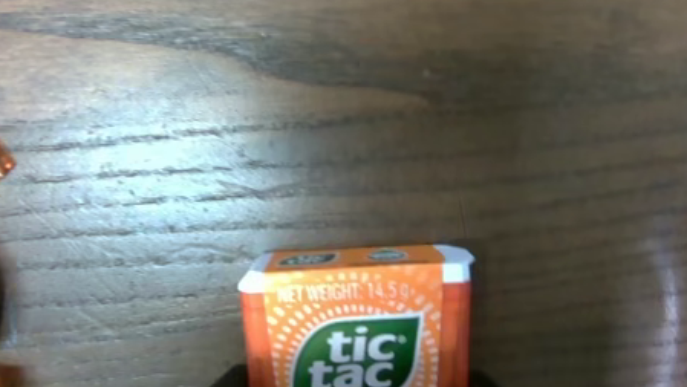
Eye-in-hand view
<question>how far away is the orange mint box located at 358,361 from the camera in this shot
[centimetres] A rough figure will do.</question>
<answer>Its depth is about 8 centimetres.</answer>
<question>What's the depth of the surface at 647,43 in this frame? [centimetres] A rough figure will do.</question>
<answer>Roughly 10 centimetres from the viewpoint.</answer>
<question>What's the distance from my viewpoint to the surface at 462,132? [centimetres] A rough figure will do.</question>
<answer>Around 9 centimetres.</answer>
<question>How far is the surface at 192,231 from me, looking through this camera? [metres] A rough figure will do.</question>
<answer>Depth: 0.09 metres.</answer>
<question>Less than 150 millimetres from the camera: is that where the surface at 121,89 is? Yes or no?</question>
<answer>Yes</answer>
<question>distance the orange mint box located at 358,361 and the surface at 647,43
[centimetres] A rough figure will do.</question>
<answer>Around 8 centimetres.</answer>
